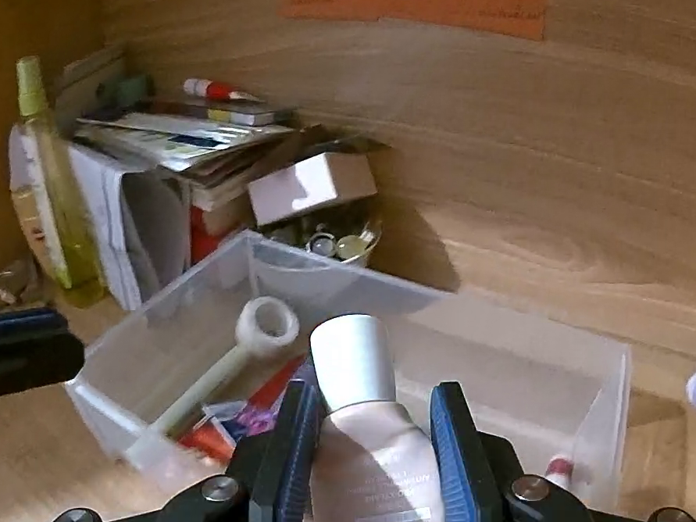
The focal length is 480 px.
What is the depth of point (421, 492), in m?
0.10
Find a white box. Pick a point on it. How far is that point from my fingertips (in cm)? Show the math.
Where the fingertips would meet: at (371, 413), depth ≈ 12.9 cm
White box: at (331, 177), depth ≈ 32.5 cm
Forward = object depth - fingertip depth = 32.5 - 12.9 = 19.6 cm
Right of the fingertips ≈ -2.6 cm
Down from the fingertips ≈ -10.6 cm
Distance = √(forward² + right² + down²) = √(19.6² + (-2.6)² + (-10.6)²) = 22.4 cm
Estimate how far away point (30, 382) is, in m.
0.13
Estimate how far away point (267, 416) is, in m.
0.25
